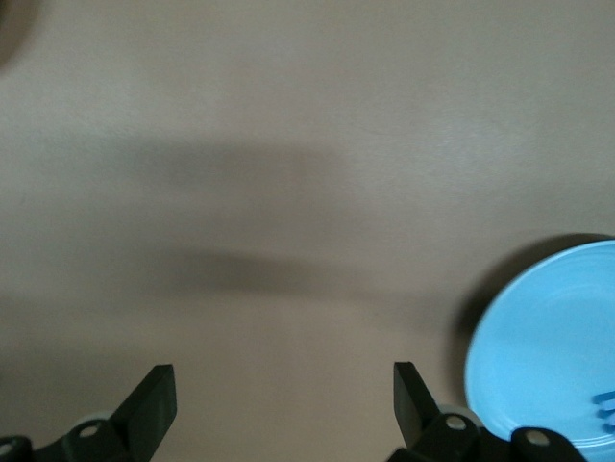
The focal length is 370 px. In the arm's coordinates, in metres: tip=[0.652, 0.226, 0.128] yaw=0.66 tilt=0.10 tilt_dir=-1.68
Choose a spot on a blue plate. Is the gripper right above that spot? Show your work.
Blue plate: pixel (541, 363)
Where the gripper would land: (305, 278)
Error right in the picture ≈ 0.186 m
Error up in the picture ≈ -0.068 m
Picture right, in the arm's axes = (cos(yaw), sin(yaw)) = (cos(0.66), sin(0.66)) = (0.790, 0.613)
Picture up, in the arm's axes = (-sin(yaw), cos(yaw)) = (-0.613, 0.790)
Move = error right × picture right + error up × picture up = 0.186 × (0.790, 0.613) + (-0.068) × (-0.613, 0.790) = (0.189, 0.060) m
New position = tip + move = (0.652, 0.226) + (0.189, 0.060) = (0.841, 0.286) m
Distance to move = √(0.189² + 0.060²) = 0.198 m
Lined up (within 0.02 m)? 0.198 ≥ 0.02, so no
